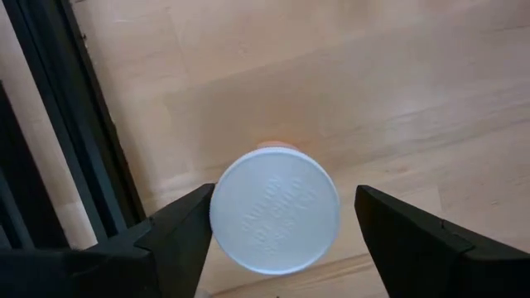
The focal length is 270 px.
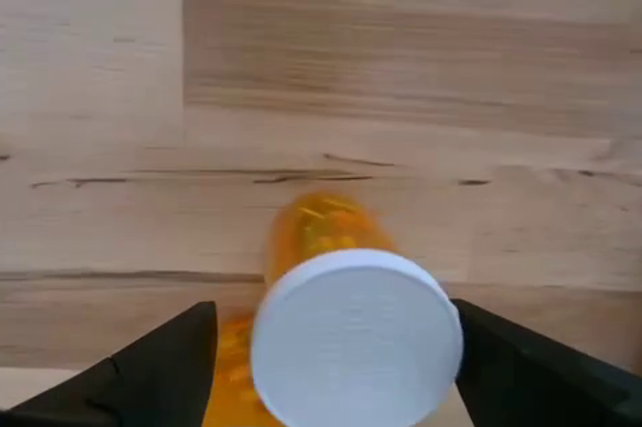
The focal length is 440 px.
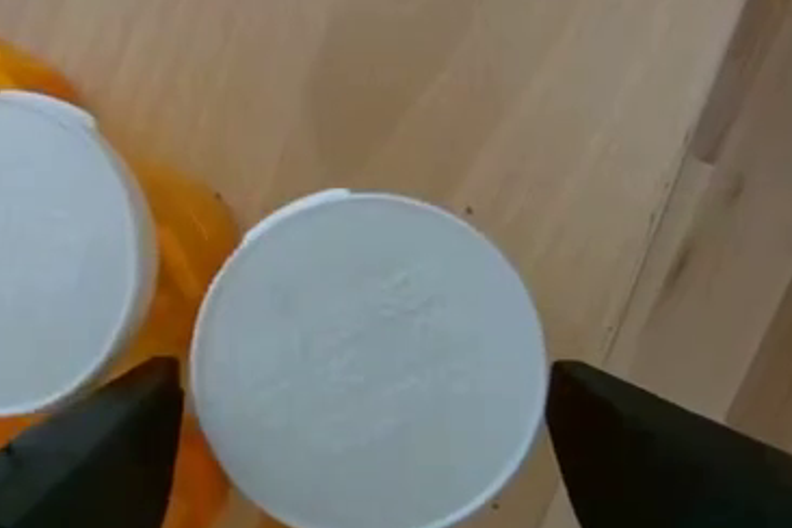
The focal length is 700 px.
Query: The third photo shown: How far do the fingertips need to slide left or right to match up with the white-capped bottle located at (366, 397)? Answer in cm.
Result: left by 0.3 centimetres
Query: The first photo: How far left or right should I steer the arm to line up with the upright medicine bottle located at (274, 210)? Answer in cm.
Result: left by 0.7 centimetres
